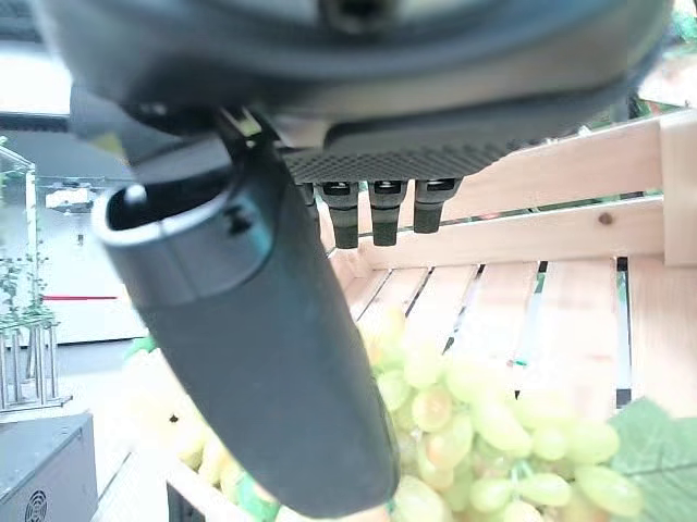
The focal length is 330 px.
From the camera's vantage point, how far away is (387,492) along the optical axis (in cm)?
9.0

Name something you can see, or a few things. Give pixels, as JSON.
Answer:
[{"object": "green grapes", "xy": [479, 436]}]

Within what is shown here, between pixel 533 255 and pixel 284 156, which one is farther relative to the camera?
pixel 533 255

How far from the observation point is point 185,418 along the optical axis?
17.8 cm

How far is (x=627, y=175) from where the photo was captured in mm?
233

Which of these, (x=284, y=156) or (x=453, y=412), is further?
(x=453, y=412)

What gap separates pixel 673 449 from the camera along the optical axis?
10.4 centimetres

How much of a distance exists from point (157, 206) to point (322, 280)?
0.097ft

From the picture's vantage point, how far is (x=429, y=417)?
0.11 m

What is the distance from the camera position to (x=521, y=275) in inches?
11.36

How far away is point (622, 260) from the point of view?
0.818ft

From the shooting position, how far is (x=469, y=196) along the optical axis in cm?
32.3

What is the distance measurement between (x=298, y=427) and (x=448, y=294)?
0.27 meters

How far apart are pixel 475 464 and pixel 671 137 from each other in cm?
23.8

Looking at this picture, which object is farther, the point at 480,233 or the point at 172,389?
the point at 480,233

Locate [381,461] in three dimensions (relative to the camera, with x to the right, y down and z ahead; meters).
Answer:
(0.009, 0.048, 0.082)

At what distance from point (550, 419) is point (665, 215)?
20.3 centimetres

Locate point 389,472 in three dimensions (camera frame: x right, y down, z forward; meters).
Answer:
(0.011, 0.054, 0.087)
